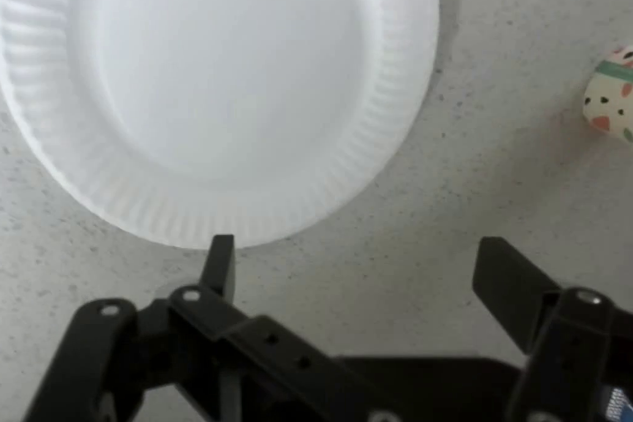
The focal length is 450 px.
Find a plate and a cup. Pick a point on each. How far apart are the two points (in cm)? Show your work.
Plate: pixel (217, 103), depth ≈ 25.1 cm
Cup: pixel (624, 100), depth ≈ 29.3 cm
Gap across the image ≈ 26.1 cm
Depth gap = 29.3 - 25.1 = 4.2 cm
Total distance = sqrt(gap across the image^2 + depth gap^2) = sqrt(26.1^2 + 4.2^2) = 26.4 cm
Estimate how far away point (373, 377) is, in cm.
8.8
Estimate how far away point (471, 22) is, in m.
0.272
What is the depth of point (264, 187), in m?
0.289
